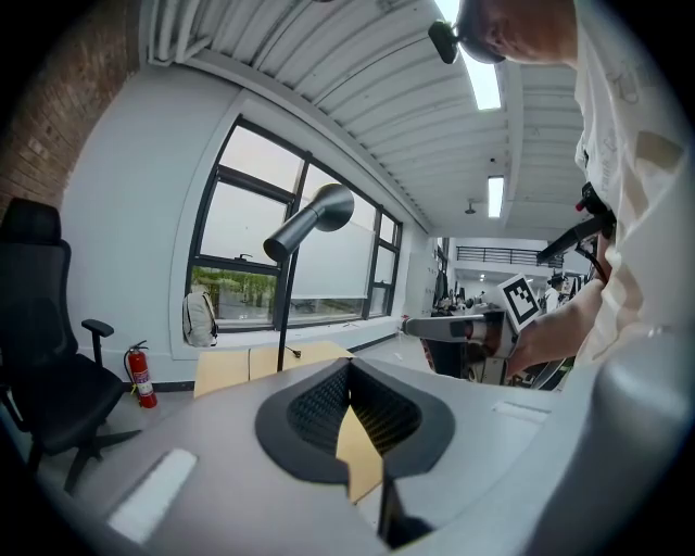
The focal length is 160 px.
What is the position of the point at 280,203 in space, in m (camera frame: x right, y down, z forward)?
(-0.722, -0.812, 1.642)

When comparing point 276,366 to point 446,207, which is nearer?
point 276,366

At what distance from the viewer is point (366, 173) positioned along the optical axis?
216.4 centimetres

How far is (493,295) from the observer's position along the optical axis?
7.13 inches

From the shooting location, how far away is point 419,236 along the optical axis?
3793 mm

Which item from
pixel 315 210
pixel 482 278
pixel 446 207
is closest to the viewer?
pixel 315 210

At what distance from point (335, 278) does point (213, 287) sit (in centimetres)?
153.1

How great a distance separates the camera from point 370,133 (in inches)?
64.48

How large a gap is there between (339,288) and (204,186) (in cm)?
202.8

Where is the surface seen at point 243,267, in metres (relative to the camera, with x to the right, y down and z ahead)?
(-0.988, -0.094, 1.427)

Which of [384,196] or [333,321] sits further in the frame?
[384,196]

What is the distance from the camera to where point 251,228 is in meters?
1.458

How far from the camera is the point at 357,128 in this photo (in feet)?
5.207

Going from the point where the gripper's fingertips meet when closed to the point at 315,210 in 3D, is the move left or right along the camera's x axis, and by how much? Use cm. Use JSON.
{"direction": "left", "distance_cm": 7.3}

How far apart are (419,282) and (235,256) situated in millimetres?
3118

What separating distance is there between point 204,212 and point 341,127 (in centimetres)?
178.4

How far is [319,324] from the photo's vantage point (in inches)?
86.48

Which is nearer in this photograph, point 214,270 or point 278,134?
point 214,270

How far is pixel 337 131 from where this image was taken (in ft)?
5.086

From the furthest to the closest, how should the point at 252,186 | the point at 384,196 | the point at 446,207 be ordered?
the point at 446,207 → the point at 384,196 → the point at 252,186

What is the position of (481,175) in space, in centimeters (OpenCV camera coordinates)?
(201.3, -152.5, 179.5)

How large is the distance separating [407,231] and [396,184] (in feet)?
4.061

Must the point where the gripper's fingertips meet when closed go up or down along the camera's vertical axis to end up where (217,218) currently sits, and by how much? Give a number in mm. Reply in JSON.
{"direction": "up", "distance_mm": 584}

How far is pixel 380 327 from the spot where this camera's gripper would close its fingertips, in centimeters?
287.1

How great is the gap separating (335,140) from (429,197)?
83.00 inches

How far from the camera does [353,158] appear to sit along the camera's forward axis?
1.911 m

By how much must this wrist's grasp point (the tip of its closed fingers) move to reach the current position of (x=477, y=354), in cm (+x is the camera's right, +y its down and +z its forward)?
(17.6, 5.6, 7.3)
